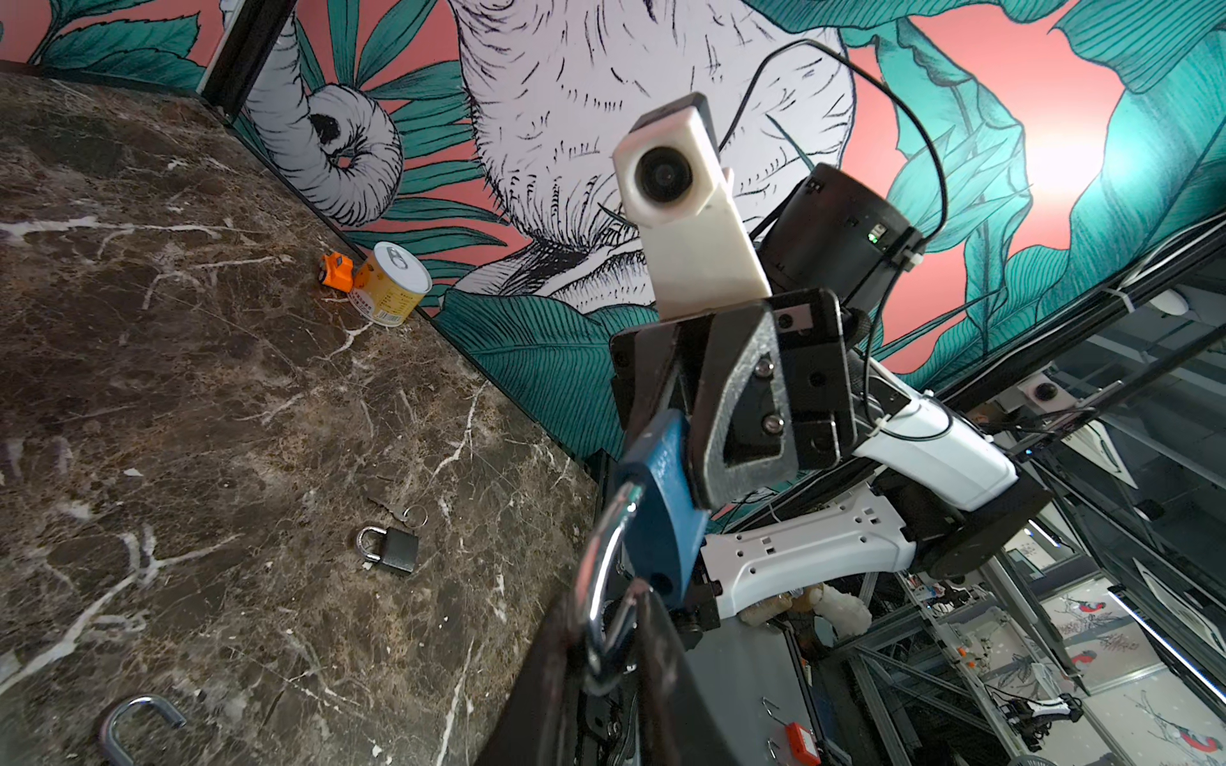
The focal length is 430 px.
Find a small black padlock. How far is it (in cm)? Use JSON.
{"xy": [398, 544], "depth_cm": 36.4}
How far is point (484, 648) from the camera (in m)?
0.380
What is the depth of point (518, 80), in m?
0.560
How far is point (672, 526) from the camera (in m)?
0.106
